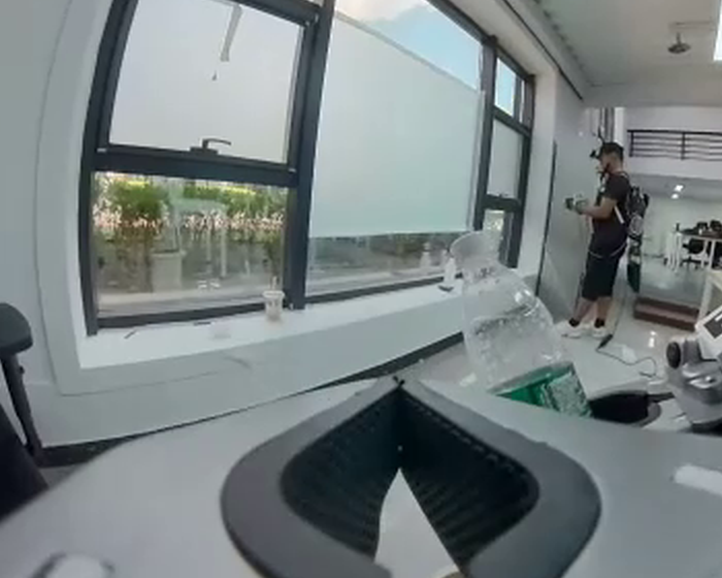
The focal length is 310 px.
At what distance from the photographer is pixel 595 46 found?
6.683ft

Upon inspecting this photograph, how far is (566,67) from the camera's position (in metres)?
2.374

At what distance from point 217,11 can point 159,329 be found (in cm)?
135.8

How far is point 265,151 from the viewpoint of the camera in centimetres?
131.8

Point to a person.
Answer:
(605, 234)

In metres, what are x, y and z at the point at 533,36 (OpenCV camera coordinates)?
(1.518, -2.201, 1.941)

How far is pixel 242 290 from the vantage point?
148.5 centimetres

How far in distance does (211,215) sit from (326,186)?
1.986ft

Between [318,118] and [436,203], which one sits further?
[436,203]

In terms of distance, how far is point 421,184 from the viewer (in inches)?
79.76

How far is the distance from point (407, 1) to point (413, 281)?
1.965m

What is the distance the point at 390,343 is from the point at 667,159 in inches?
258.23

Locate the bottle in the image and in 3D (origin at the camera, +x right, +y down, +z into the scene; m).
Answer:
[512, 329], at (0.095, 0.028, 0.186)

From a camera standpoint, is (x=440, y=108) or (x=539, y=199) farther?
(x=539, y=199)

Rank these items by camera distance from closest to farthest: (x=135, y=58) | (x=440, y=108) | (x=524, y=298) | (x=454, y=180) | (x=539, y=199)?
(x=524, y=298), (x=135, y=58), (x=440, y=108), (x=454, y=180), (x=539, y=199)

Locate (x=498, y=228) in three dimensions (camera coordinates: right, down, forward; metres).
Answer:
(1.390, -0.591, 2.928)

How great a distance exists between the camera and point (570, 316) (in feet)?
8.728

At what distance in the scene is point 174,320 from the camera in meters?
1.268

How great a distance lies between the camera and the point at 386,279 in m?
2.070
